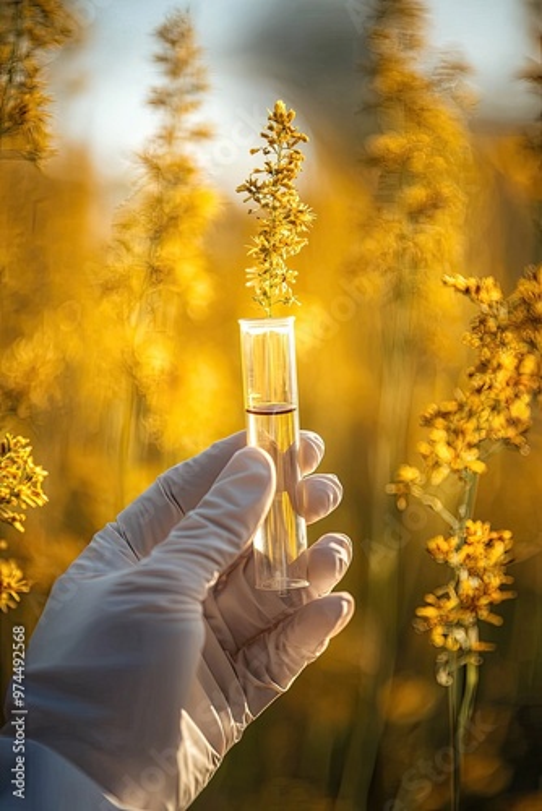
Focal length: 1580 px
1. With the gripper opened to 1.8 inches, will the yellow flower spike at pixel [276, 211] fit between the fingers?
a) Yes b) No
a) Yes
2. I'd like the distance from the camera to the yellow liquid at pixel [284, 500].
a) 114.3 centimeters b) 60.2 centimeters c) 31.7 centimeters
b) 60.2 centimeters
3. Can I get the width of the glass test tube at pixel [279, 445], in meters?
0.018 meters
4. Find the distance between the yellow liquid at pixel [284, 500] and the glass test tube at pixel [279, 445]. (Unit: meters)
0.022 meters
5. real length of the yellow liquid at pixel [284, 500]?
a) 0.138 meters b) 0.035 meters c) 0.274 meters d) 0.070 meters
d) 0.070 meters
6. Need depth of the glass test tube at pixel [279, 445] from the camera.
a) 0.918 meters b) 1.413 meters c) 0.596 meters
c) 0.596 meters
